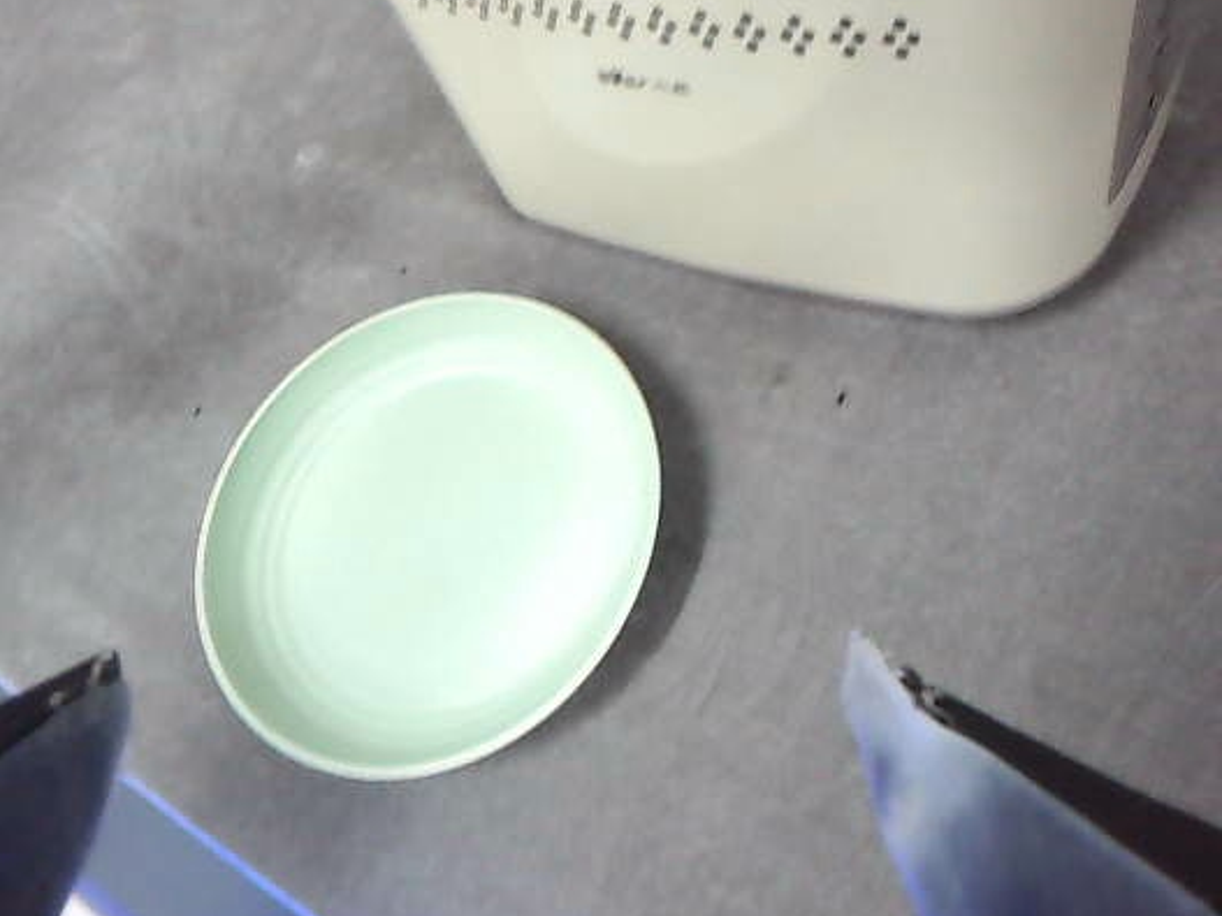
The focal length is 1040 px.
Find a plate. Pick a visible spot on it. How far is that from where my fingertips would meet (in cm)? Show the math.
Where the fingertips would meet: at (497, 680), depth ≈ 13.4 cm
Plate: at (430, 534), depth ≈ 42.4 cm
Forward = object depth - fingertip depth = 42.4 - 13.4 = 29.0 cm
Right of the fingertips ≈ -2.8 cm
Down from the fingertips ≈ -0.3 cm
Total distance = √(forward² + right² + down²) = √(29.0² + (-2.8)² + (-0.3)²) = 29.1 cm
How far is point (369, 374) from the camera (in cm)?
46.0
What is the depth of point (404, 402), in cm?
45.6
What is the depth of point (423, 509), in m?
0.430
